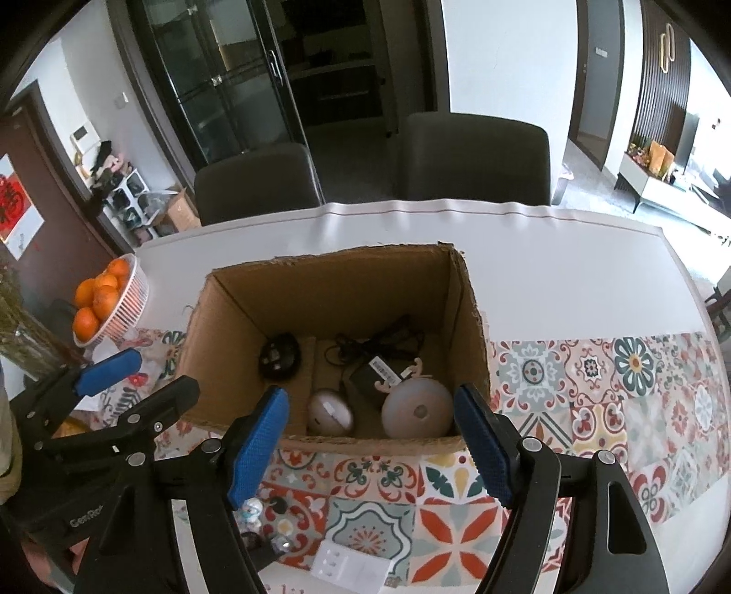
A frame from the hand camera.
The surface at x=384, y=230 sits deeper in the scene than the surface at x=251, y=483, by 40 cm.
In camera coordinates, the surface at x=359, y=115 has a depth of 260 cm.
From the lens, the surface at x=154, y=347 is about 36 cm away.
